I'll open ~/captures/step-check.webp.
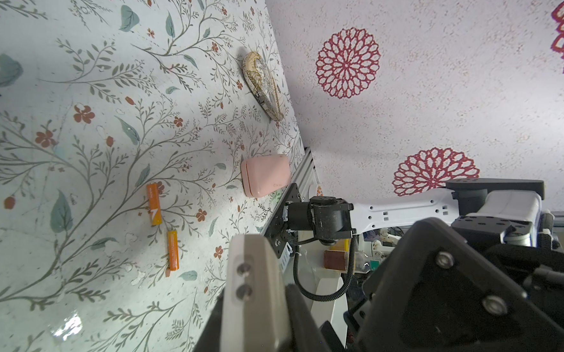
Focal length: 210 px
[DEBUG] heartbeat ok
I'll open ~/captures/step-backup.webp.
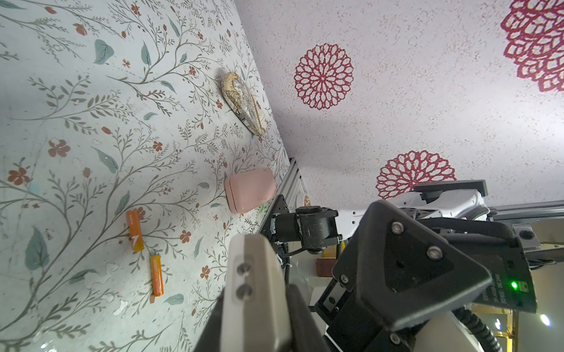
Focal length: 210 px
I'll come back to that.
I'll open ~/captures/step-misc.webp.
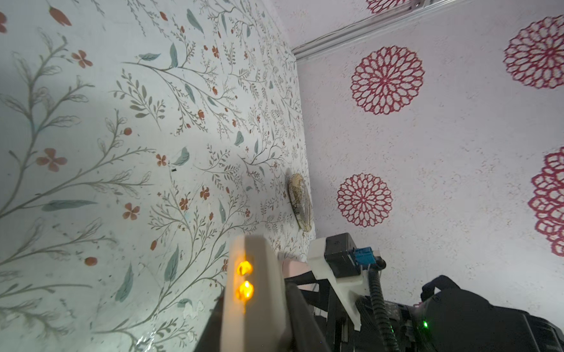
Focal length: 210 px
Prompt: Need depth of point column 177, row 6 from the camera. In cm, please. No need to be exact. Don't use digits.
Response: twenty-five centimetres

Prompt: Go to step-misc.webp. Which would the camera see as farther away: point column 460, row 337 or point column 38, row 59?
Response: point column 460, row 337

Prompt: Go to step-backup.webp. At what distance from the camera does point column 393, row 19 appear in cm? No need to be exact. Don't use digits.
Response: fifty-six centimetres

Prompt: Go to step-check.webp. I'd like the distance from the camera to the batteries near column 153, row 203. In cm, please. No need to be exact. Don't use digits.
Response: twenty-two centimetres

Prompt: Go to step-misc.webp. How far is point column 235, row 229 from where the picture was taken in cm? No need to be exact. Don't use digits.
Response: thirty-one centimetres

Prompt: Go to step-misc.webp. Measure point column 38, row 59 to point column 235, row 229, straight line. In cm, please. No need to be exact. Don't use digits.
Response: twenty-five centimetres

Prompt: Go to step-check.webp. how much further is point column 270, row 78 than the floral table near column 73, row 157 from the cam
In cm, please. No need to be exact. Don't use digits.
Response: twenty-eight centimetres

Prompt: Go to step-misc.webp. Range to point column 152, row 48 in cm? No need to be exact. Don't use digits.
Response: twenty-one centimetres

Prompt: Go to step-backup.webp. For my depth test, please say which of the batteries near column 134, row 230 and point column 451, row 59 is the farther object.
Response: point column 451, row 59

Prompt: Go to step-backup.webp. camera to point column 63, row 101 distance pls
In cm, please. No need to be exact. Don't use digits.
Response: nineteen centimetres

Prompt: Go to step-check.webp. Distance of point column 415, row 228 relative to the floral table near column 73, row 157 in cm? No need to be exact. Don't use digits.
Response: twenty-six centimetres

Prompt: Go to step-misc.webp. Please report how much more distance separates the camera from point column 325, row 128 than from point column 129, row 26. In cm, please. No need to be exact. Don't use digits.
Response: sixty-two centimetres

